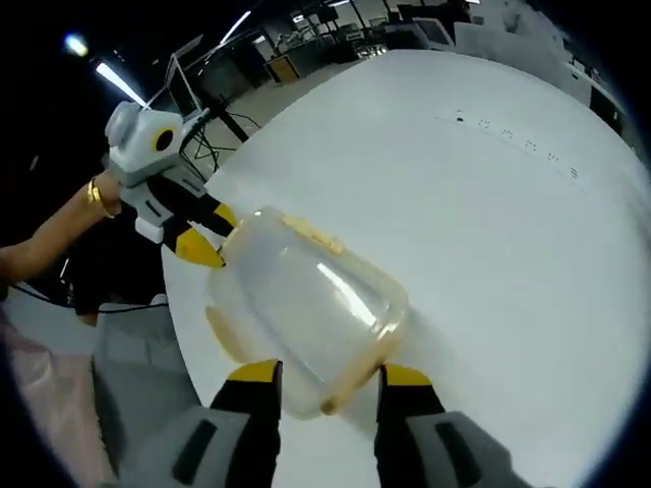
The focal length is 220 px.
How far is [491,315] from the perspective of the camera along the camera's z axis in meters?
0.141

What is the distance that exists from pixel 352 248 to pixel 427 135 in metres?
0.214

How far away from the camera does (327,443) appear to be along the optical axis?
0.147 metres

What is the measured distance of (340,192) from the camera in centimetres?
26.8

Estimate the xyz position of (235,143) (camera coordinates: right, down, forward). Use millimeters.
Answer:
(-1215, -1564, 2356)

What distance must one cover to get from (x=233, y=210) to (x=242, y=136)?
0.551 meters

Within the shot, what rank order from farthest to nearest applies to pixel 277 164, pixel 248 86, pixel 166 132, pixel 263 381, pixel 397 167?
pixel 248 86, pixel 277 164, pixel 397 167, pixel 166 132, pixel 263 381

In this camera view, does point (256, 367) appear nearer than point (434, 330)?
Yes

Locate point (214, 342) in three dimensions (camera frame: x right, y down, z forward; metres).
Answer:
(-0.156, 0.113, 0.253)

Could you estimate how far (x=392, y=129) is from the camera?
28.8 cm

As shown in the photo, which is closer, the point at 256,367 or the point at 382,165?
the point at 256,367

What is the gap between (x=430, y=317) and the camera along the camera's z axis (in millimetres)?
166

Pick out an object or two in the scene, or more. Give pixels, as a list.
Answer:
- latch (358, 377)
- container (305, 305)

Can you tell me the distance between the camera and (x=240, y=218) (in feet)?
1.113

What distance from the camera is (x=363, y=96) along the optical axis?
381mm

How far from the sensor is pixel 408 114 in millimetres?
292

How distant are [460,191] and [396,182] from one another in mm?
80

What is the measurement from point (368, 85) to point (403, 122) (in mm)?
247
